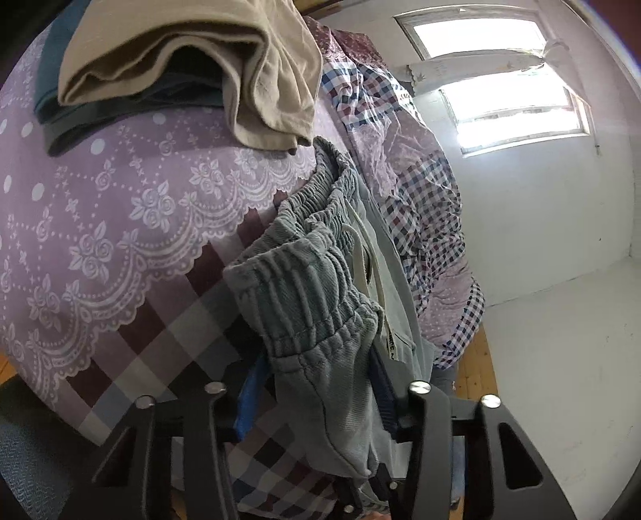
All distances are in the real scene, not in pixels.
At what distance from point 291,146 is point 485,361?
1650mm

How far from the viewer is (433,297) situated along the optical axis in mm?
1063

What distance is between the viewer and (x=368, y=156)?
62.0cm

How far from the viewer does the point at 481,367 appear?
1217 millimetres

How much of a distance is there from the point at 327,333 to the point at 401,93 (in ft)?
3.57

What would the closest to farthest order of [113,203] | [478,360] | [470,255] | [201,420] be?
[201,420] < [113,203] < [478,360] < [470,255]

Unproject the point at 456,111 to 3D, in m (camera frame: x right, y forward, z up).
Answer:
(0.849, 1.057, 1.004)

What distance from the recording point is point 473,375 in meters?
1.21

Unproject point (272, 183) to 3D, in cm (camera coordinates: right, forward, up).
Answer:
(-3.6, 19.3, 7.8)

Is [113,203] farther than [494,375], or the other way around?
[494,375]

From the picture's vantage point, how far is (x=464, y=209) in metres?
1.29

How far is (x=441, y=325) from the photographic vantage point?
1.01 meters

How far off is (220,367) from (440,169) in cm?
109.0

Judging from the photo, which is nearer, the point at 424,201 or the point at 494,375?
the point at 424,201

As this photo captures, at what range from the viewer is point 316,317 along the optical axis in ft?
0.34

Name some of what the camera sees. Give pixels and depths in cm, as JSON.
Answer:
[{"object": "grey shorts", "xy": [316, 304], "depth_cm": 10.5}, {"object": "bed", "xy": [120, 224], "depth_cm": 9.6}]

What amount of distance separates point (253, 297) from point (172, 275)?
0.184ft

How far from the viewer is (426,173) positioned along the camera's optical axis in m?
0.84
